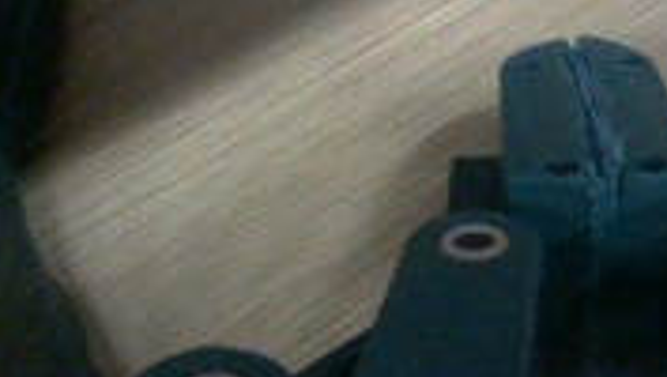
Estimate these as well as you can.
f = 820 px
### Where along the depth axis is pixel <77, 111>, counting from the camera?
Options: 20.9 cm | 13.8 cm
13.8 cm

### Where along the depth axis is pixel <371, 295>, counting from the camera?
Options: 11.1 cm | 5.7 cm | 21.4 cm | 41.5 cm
11.1 cm

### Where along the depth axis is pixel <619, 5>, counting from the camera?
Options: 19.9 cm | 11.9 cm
11.9 cm

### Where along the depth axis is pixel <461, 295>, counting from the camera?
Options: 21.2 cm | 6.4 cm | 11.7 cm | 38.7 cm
6.4 cm

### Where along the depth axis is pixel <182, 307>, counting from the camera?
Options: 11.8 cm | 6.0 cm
11.8 cm

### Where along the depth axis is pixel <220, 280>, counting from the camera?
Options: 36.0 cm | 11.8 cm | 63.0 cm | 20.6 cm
11.8 cm

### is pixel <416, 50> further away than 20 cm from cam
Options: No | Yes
No

